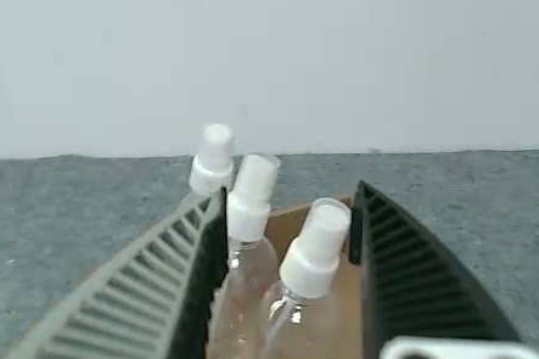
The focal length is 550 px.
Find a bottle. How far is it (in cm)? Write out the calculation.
Position in the image: (299, 310)
Opposite edges: (266, 295), (335, 300)
Size in pixels = sqrt((335 - 266)^2 + (300 - 295)^2) = 69 px
True size ≈ 3.3 cm
Distance from the camera = focal length * true size / size in pixels = 550 * 3.3 / 69 = 26.3 cm
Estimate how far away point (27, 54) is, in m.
0.49
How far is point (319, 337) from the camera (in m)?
0.26
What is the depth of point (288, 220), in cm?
39.7
